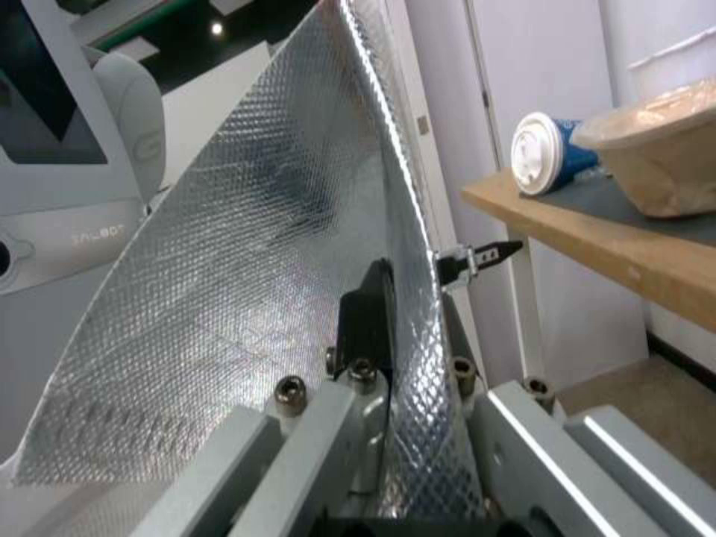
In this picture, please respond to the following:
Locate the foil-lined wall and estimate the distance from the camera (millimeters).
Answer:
[261, 246], 171 millimeters

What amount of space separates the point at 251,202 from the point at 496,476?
0.128m

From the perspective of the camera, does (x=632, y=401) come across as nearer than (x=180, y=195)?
No

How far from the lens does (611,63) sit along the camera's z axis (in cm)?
115.7

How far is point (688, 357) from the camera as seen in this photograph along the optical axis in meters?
1.187

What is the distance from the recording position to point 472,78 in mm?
1124

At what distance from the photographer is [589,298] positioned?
1.298m

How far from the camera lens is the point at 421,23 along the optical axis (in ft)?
3.643

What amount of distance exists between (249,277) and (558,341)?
1.418m

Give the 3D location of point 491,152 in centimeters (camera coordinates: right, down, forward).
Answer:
(42.1, -28.6, 116.9)

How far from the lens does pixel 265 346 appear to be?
0.576 feet

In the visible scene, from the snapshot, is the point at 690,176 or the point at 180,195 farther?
the point at 690,176

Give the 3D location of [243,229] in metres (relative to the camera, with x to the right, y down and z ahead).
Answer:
(-0.054, -0.014, 0.167)

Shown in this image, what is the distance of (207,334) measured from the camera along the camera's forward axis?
0.549 feet

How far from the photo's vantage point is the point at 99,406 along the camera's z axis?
0.497 feet

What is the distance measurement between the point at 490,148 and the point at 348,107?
1124 mm

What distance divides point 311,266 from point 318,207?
0.022 m

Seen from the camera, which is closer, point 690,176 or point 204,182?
point 204,182
